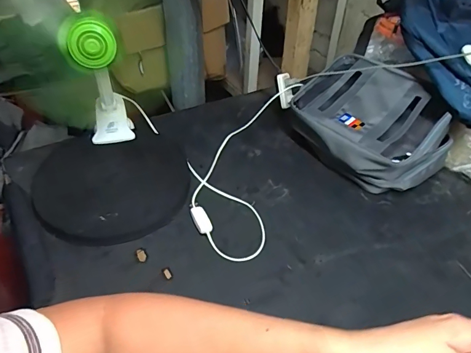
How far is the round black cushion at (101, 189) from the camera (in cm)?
70.1
